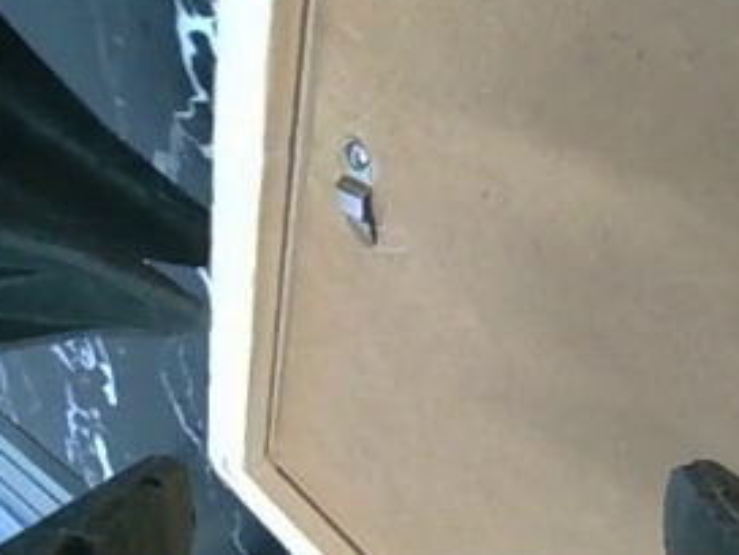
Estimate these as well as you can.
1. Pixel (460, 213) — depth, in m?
Around 0.210 m
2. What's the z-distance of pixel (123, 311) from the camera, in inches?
Around 10.8 in
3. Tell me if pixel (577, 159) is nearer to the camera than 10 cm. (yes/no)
No
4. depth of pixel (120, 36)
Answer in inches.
Around 11.7 in
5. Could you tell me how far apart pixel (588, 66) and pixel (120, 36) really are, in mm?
Around 157 mm
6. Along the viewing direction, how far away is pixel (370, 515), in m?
Around 0.285 m
